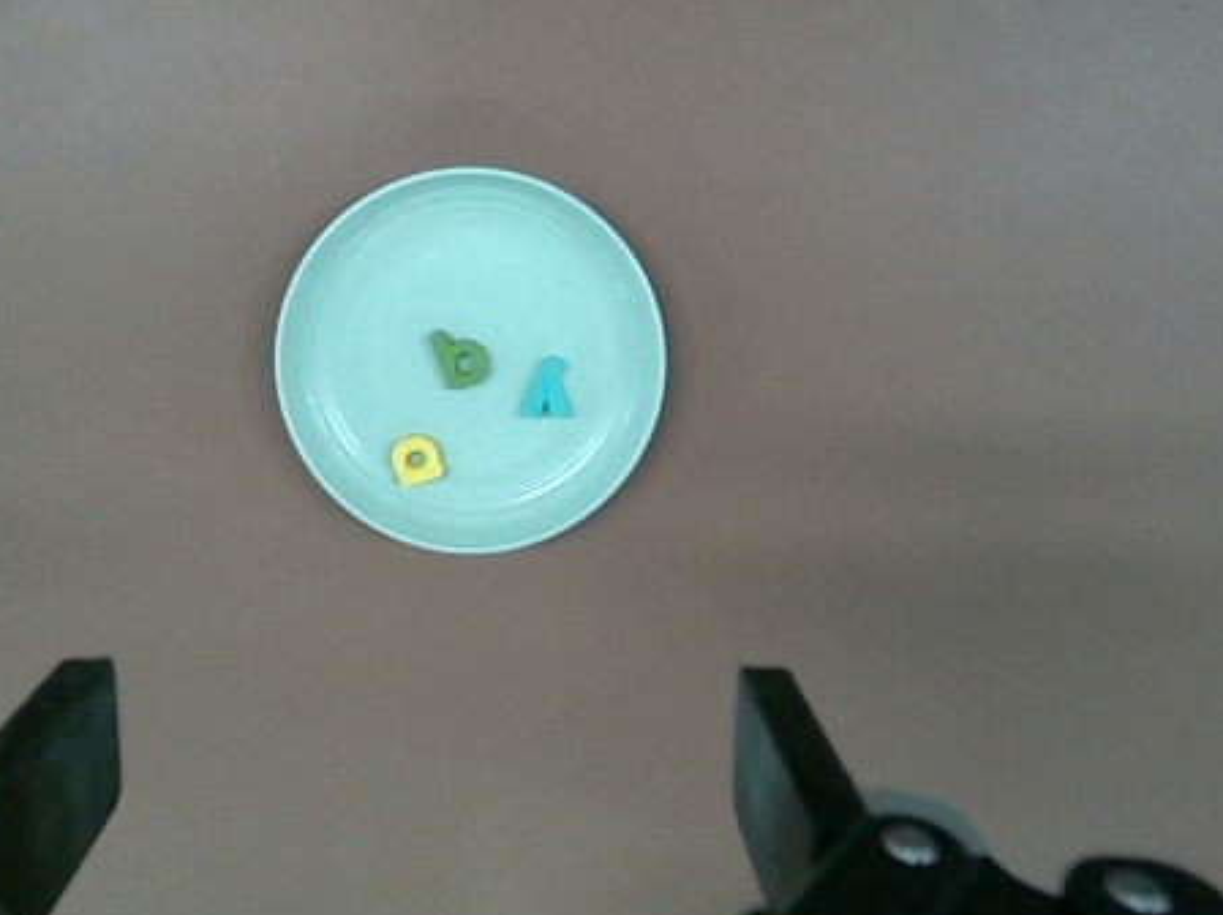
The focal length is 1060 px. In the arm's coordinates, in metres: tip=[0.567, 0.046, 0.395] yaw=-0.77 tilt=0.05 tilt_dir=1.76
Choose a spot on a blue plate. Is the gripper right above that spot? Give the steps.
Blue plate: pixel (494, 262)
Where the gripper would land: (511, 356)
Gap right in the picture ≈ -0.008 m
Gap up in the picture ≈ 0.049 m
Picture right, in the arm's axes = (cos(yaw), sin(yaw)) = (cos(-0.77), sin(-0.77)) = (0.718, -0.696)
Picture up, in the arm's axes = (-sin(yaw), cos(yaw)) = (0.696, 0.718)
Move = gap right × picture right + gap up × picture up = -0.008 × (0.718, -0.696) + 0.049 × (0.696, 0.718) = (0.028, 0.041) m
New position = tip + move = (0.567, 0.046) + (0.028, 0.041) = (0.595, 0.087) m
Length of the move = √(0.028² + 0.041²) = 0.050 m
Lined up (within 0.02 m)? 0.050 ≥ 0.02, so no
